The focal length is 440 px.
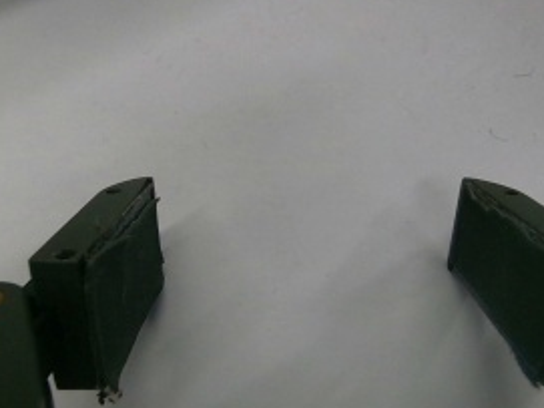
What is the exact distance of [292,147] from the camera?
0.122 m

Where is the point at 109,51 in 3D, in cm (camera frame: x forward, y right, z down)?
(14.0, -5.2, -4.9)

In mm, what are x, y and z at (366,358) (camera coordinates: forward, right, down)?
(96, 21, 34)

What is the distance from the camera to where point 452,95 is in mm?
131

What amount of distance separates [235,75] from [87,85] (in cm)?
4.5

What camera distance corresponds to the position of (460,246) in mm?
95

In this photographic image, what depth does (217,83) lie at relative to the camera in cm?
13.4

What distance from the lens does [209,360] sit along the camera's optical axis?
96 millimetres

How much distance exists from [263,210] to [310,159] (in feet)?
0.065

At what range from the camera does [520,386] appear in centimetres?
9.2

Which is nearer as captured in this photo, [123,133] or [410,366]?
[410,366]

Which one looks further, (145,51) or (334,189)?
(145,51)

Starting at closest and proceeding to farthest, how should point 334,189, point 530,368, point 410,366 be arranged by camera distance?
point 530,368 → point 410,366 → point 334,189

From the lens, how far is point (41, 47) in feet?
0.464

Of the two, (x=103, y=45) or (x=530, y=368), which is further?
(x=103, y=45)

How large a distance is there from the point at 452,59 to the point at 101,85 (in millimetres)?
110

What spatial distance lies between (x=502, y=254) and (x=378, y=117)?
0.063 metres

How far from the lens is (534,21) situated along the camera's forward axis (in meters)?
0.146

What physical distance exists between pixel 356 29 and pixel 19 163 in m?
0.111

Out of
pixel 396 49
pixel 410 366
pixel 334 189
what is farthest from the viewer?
pixel 396 49

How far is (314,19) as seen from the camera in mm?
147

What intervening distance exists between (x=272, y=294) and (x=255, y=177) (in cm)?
3.2

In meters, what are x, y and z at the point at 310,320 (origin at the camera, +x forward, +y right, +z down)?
(0.100, 0.009, 0.027)
